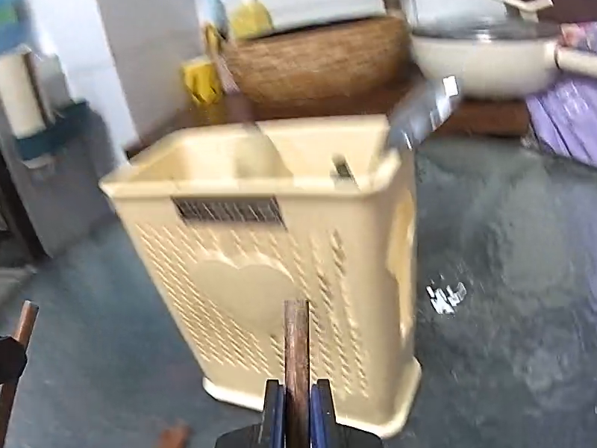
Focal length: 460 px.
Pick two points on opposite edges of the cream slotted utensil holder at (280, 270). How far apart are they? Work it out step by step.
Real size ≈ 14.2 cm
Edge pixels: (259, 123), (266, 381)
Size in pixels = sqrt((266 - 259)^2 + (381 - 123)^2) = 258 px
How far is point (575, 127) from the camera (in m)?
0.603
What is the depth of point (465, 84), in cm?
68.0
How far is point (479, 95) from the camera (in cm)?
68.8
